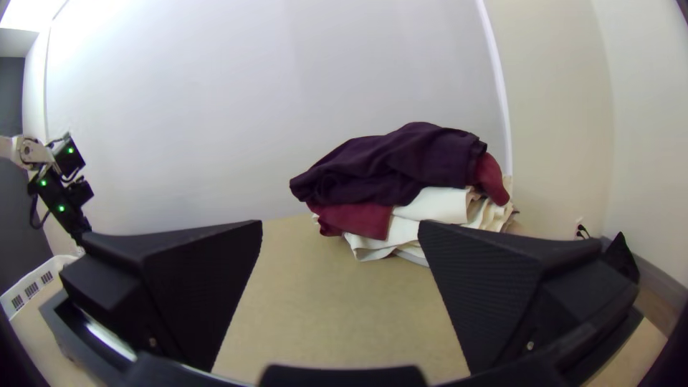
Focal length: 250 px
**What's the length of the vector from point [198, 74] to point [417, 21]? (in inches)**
The segment joining point [198, 74] and point [417, 21] has a length of 24.4 inches.

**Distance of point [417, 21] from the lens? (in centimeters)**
Relative to the camera, point [417, 21] sits at a depth of 57.4 centimeters.

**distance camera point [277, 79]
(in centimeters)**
Along the camera's viewing axis, point [277, 79] is 58.2 centimeters out.

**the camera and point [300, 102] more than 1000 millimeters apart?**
No

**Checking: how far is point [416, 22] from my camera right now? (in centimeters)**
The range from the camera to point [416, 22] is 57.4 centimeters.

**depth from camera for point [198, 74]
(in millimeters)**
Point [198, 74] sits 557 millimeters from the camera.

